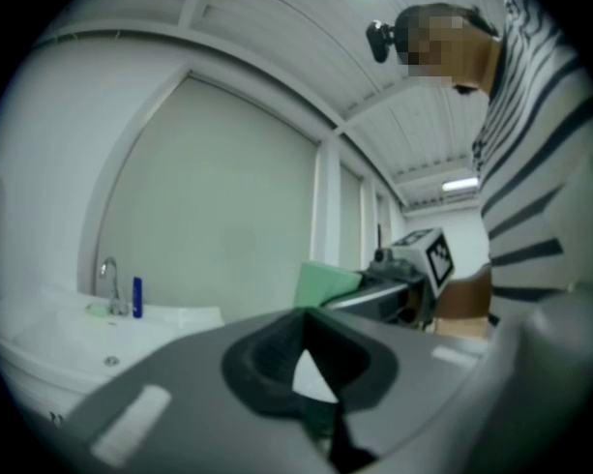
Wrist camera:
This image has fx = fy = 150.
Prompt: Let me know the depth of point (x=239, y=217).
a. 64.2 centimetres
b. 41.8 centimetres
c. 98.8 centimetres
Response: c

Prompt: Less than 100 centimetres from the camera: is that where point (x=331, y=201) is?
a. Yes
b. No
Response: b

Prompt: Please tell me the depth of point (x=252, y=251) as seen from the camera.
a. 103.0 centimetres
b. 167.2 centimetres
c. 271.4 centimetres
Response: a

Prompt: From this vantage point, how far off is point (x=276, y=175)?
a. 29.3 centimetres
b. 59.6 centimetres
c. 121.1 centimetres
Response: c

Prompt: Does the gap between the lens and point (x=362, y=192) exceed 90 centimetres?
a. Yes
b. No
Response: a

